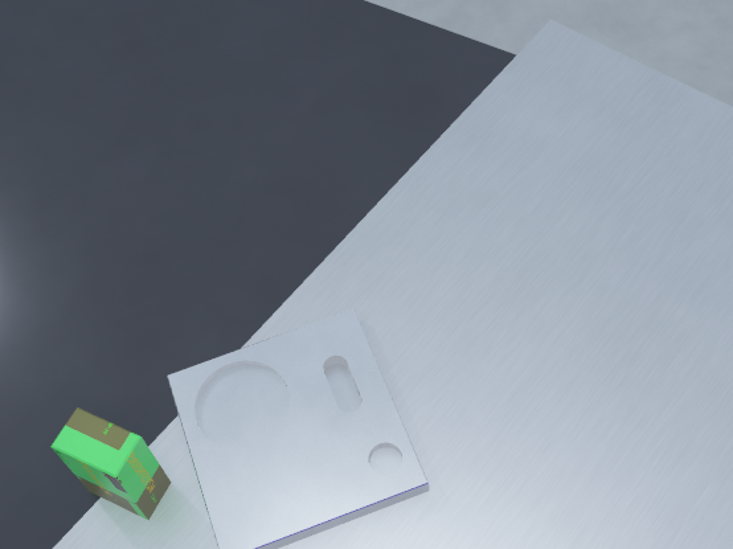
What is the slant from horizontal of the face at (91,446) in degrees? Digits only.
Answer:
0
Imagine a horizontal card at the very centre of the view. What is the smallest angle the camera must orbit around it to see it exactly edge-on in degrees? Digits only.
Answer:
58
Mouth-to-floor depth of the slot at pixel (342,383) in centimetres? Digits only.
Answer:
0.9
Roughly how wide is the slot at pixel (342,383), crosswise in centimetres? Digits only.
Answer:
1.2
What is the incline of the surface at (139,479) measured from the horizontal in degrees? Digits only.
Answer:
90
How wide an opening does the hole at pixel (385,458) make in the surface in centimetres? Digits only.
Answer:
1.6
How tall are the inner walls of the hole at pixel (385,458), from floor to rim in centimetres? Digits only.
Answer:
0.6
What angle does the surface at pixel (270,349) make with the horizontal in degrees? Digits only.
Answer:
0
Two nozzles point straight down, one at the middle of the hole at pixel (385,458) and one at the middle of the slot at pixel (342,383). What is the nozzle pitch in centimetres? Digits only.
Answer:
4.4
